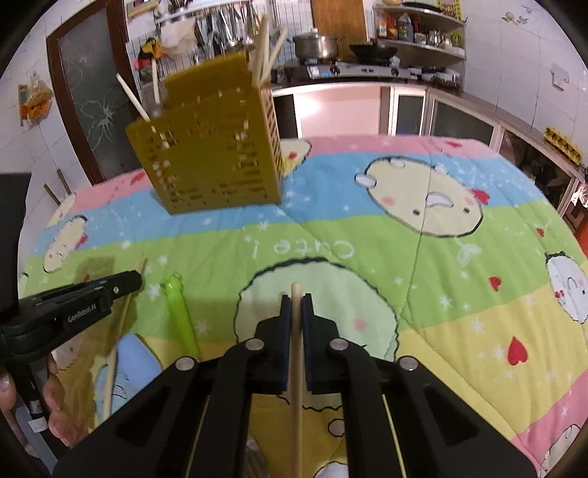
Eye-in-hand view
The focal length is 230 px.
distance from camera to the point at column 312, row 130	108 cm
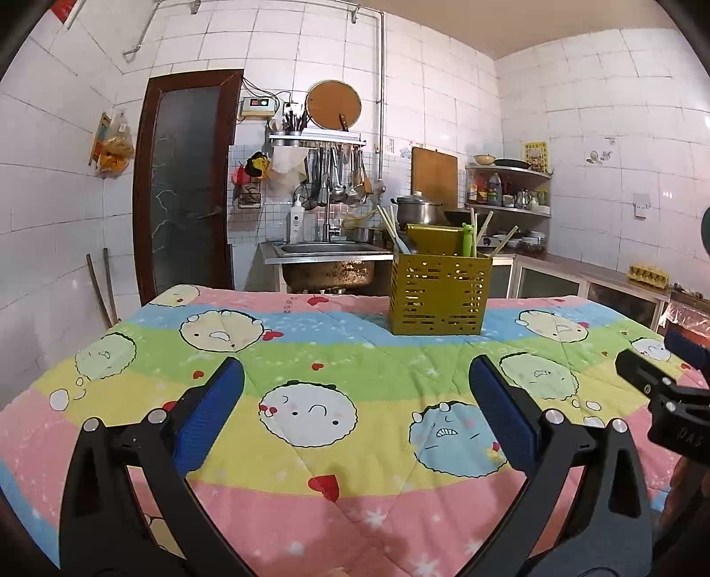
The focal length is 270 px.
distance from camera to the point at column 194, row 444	6 cm
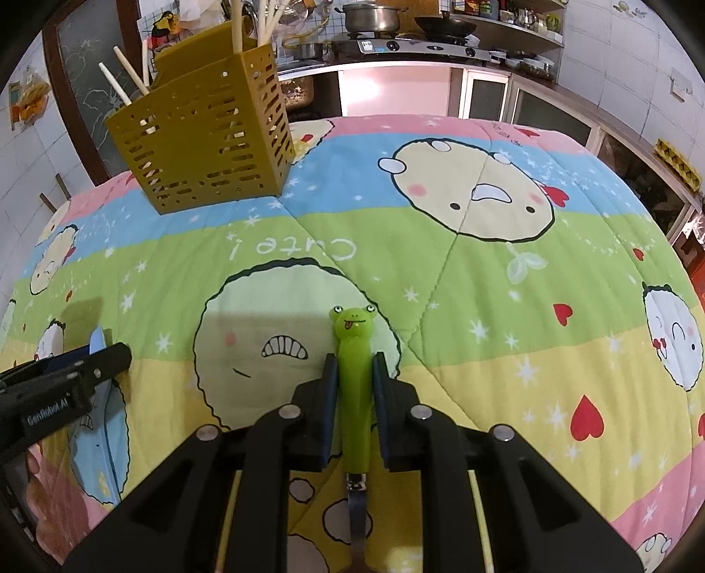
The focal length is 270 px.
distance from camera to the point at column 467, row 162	22 cm
